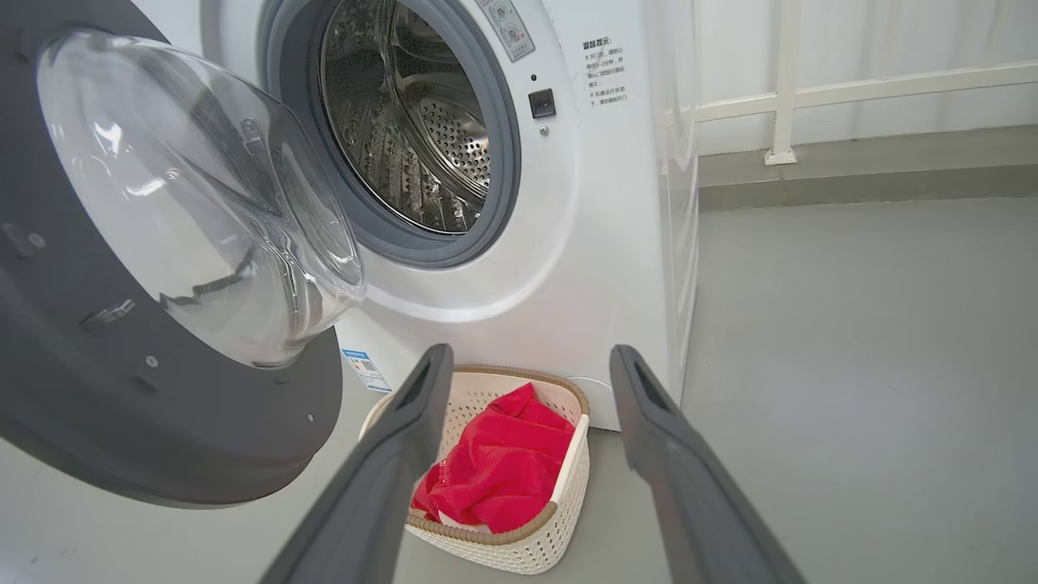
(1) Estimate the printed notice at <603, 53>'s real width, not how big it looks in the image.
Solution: 3.1 cm
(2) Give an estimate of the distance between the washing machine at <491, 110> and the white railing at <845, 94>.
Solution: 106.3 cm
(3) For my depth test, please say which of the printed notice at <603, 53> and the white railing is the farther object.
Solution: the white railing
